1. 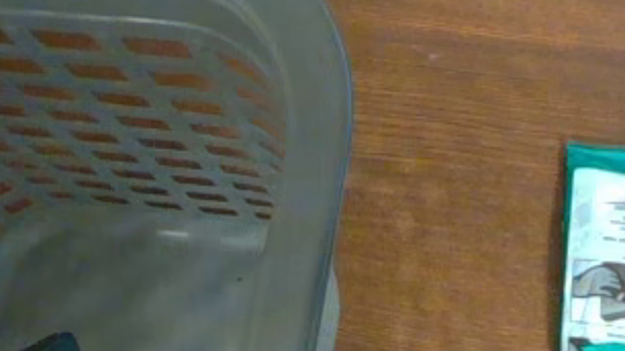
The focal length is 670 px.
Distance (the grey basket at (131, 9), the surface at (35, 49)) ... 6 cm.
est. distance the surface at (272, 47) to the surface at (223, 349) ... 31 cm.
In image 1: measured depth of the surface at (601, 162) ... 42 cm.
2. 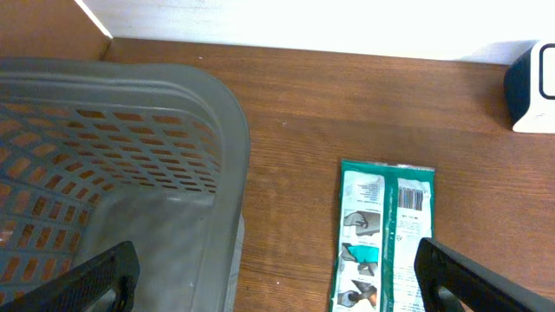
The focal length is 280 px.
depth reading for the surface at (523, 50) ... 49 cm.
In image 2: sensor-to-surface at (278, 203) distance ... 45 cm.
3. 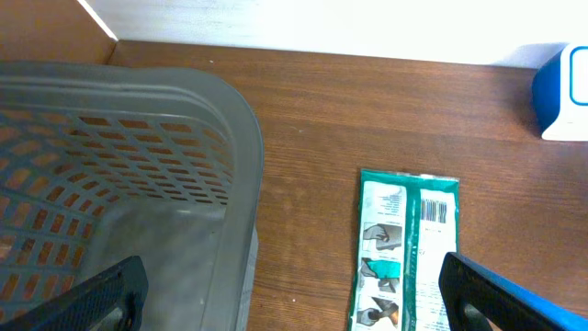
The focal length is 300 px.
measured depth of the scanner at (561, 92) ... 42 cm.
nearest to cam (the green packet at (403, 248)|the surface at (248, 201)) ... The surface at (248, 201).
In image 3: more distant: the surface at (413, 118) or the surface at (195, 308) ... The surface at (413, 118).
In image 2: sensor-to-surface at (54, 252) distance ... 37 cm.
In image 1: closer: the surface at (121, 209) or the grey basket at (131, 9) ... The grey basket at (131, 9).
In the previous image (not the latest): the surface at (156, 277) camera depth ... 41 cm.
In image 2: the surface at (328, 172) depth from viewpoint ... 46 cm.
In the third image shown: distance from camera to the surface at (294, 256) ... 42 cm.
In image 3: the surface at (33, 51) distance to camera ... 45 cm.
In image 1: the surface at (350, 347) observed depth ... 43 cm.
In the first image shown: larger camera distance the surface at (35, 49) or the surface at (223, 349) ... The surface at (223, 349).
